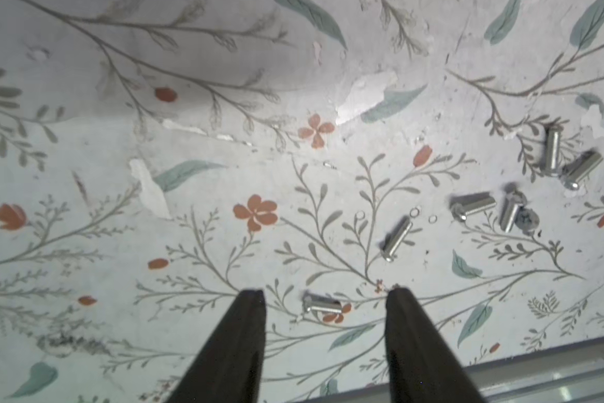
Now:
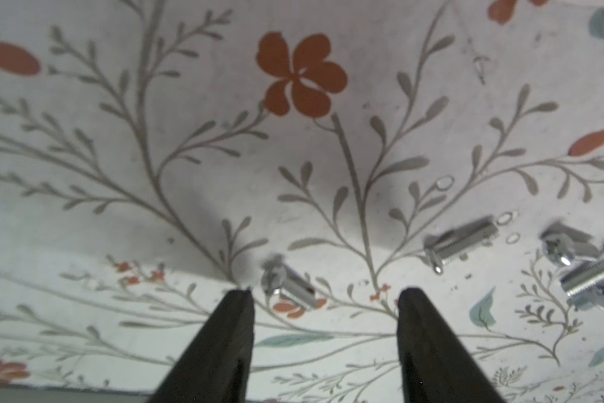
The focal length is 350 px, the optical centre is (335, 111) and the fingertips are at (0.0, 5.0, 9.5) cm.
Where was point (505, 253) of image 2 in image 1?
[437, 228]
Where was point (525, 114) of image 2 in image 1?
[371, 166]
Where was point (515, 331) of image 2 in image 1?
[507, 270]
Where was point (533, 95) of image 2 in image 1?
[366, 157]
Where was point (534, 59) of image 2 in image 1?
[351, 147]
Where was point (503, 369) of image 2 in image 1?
[532, 300]
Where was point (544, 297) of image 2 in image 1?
[500, 239]
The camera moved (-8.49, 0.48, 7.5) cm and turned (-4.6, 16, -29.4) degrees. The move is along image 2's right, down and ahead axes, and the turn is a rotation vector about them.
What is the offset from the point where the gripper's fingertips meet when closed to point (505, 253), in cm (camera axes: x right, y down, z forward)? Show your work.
Same point in image 1: (437, 228)
Lens distortion: small
Without the rotation = (437, 228) rotated by (4.6, -16, 29.4) degrees = (279, 206)
Shift in x = 279 - 505 = -226 px
Pixels from centre = 279 - 335 = -56 px
Depth = (focal length * move right - pixels from centre * move ahead) / shift = (350 * (-8.49) - (-56) * 7.5) / (-226) = (-2971.5 - (-420)) / (-226) = -2551.5 / (-226) = 11.3 cm
Right of the camera ≈ 5.5 cm
Down from the camera ≈ 4.3 cm
Offset = (right, down, depth) - fingertips = (5.5, 4.3, 11.3) - (0.0, 5.0, 9.5) = (5.5, -0.7, 1.8) cm
Between the fingers? no
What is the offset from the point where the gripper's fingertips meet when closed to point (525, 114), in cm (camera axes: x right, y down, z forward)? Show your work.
Same point in image 1: (371, 166)
Lens distortion: small
Without the rotation = (371, 166) rotated by (4.6, -16, 29.4) degrees = (252, 125)
Shift in x = 252 - 525 = -273 px
Pixels from centre = 252 - 335 = -83 px
Depth = (focal length * move right - pixels from centre * move ahead) / shift = (350 * (-8.49) - (-83) * 7.5) / (-273) = (-2971.5 - (-622.5)) / (-273) = -2349 / (-273) = 8.6 cm
Right of the camera = (x - centre x) * depth / focal length = (525 - 335) * 8.6 / 350 = 4.7 cm
Down from the camera = (y - centre y) * depth / focal length = (114 - 111) * 8.6 / 350 = 0.1 cm
Offset = (right, down, depth) - fingertips = (4.7, 0.1, 8.6) - (0.0, 5.0, 9.5) = (4.7, -4.9, -0.9) cm
Between the fingers? no
